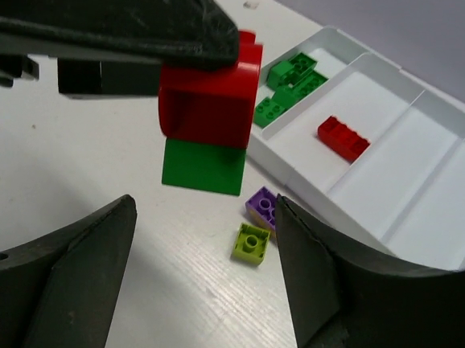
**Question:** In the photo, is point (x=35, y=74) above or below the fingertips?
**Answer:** above

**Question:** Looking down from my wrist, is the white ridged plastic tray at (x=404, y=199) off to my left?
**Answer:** nope

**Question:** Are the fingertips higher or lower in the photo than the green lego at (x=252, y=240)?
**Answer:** higher

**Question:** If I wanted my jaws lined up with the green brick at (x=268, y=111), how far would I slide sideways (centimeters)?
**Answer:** right: 7.3cm

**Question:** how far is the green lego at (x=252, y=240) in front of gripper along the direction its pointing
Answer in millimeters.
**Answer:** approximately 68mm

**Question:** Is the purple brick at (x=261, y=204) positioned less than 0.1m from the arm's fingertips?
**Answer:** nope

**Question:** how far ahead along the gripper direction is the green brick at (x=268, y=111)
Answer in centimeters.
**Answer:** approximately 24.5cm

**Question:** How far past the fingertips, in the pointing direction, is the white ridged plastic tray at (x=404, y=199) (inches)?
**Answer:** approximately 5.3in

